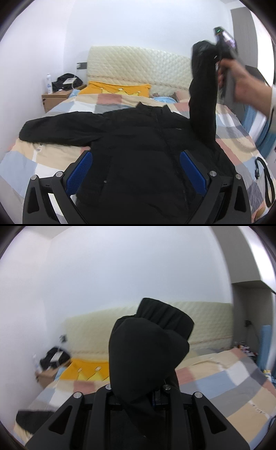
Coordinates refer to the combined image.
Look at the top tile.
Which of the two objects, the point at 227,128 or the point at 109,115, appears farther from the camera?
the point at 227,128

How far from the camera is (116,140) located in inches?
15.33

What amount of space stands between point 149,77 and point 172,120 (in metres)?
0.652

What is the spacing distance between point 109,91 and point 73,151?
628 millimetres

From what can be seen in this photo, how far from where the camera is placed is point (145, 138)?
0.412m

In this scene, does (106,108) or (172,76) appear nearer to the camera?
(106,108)

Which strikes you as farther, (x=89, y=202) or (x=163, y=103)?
(x=163, y=103)

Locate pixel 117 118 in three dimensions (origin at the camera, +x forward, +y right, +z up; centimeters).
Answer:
(51.8, -9.8, 0.8)

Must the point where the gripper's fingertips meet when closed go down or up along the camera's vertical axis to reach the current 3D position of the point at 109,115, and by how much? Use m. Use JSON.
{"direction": "up", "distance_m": 0.063}

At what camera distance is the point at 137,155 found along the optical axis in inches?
13.27

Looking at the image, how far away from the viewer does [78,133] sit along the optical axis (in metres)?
0.387

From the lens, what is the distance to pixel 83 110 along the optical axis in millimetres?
633

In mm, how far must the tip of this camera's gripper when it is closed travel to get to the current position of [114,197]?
161

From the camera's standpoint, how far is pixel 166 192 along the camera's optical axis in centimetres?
21.6

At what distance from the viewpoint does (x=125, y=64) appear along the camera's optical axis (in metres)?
0.970

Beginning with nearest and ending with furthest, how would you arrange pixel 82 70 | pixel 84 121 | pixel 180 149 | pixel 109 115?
pixel 180 149 → pixel 84 121 → pixel 109 115 → pixel 82 70

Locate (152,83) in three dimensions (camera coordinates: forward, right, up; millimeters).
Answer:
(1055, 159, 385)

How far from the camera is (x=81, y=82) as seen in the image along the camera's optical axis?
45.21 inches

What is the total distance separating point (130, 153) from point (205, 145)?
1.131ft

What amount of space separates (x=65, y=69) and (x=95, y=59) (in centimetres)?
54.4

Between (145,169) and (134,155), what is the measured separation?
0.212 feet

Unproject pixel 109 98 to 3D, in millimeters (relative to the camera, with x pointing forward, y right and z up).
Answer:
(758, -201, 166)

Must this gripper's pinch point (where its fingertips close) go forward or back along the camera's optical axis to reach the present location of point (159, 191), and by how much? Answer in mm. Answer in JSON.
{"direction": "forward", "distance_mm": 89}

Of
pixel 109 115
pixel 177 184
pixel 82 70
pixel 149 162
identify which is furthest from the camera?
pixel 82 70

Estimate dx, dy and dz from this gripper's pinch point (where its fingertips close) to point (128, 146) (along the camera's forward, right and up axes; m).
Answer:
(0.240, -0.031, -0.057)

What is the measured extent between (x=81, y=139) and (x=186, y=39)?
1386mm

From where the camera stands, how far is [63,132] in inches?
14.61
